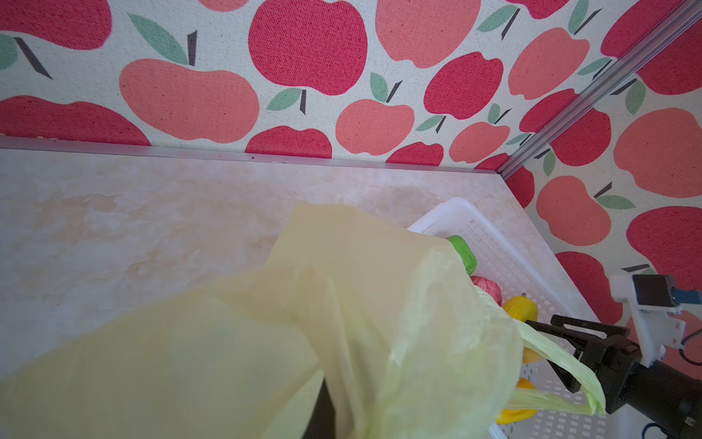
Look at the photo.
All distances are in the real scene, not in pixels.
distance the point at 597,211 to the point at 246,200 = 834 mm
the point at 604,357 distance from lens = 268 mm
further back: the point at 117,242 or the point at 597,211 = the point at 597,211
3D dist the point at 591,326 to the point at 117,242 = 651 mm
